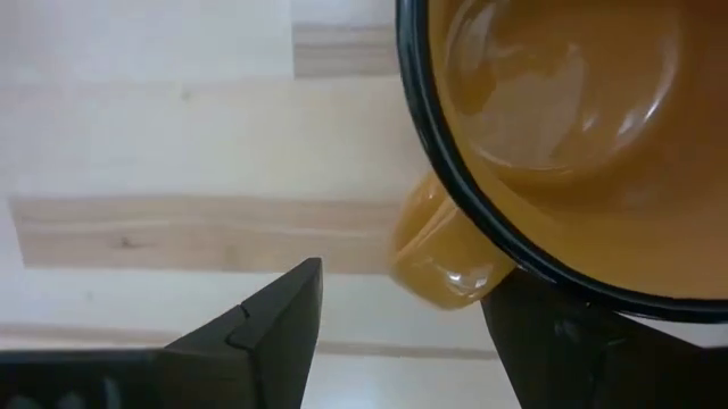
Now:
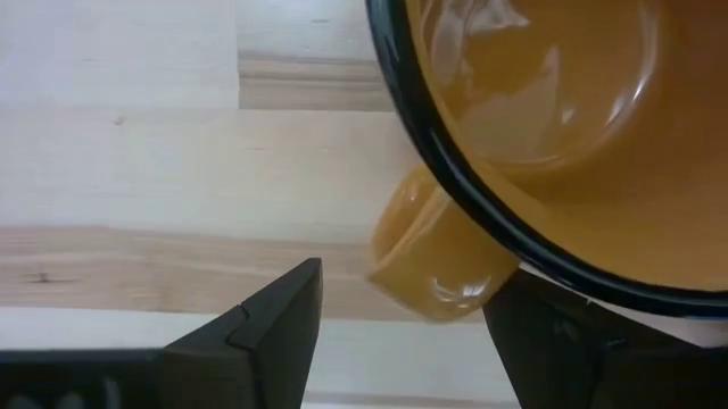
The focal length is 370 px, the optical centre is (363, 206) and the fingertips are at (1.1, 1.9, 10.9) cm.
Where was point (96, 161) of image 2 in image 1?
[167, 133]
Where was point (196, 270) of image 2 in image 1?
[258, 233]
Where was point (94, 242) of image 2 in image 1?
[168, 208]
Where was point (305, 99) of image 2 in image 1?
[355, 66]
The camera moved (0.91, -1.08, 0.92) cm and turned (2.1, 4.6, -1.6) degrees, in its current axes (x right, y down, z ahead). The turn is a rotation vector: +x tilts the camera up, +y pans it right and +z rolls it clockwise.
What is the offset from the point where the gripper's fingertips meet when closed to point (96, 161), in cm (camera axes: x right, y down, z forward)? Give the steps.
In image 1: (167, 133)
Lens distortion: small
Without the rotation = (167, 133) rotated by (-2.1, -4.6, 1.6) degrees = (131, 138)
Parallax in x = 131 − 96 = 35 px
Pixels from centre = 131 − 363 = -232 px
Depth = (focal length × move right − pixels from centre × move ahead) / parallax = (370 × 0.91 − (-232) × 0.92) / 35 = (336.7 − (-213.44)) / 35 = 550.14 / 35 = 15.7 cm
Right of the camera ≈ -11.5 cm
Down from the camera ≈ -1.9 cm
From the fingertips = (right, down, depth) − fingertips = (-11.5, -1.9, 15.7) − (1.1, 1.9, 10.9) = (-12.6, -3.8, 4.8) cm
If I closed now, would that point be between the fingertips? no
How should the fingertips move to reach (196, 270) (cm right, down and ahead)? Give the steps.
In image 1: (258, 233)
Lens distortion: small
Without the rotation = (258, 233) rotated by (-2.1, -4.6, 1.6) degrees = (224, 244)
Parallax in x = 224 − 196 = 28 px
Pixels from centre = 224 − 363 = -139 px
Depth = (focal length × move right − pixels from centre × move ahead) / parallax = (370 × 0.91 − (-139) × 0.92) / 28 = (336.7 − (-127.88)) / 28 = 464.58 / 28 = 16.6 cm
Right of the camera = (x − centre x) × depth / focal length = (196 − 363) × 16.6 / 370 = -7.5 cm
Down from the camera = (y − centre y) × depth / focal length = (270 − 206) × 16.6 / 370 = 2.9 cm
From the fingertips = (right, down, depth) − fingertips = (-7.5, 2.9, 16.6) − (1.1, 1.9, 10.9) = (-8.6, 1.0, 5.7) cm
If I closed now, would that point be between the fingertips? no
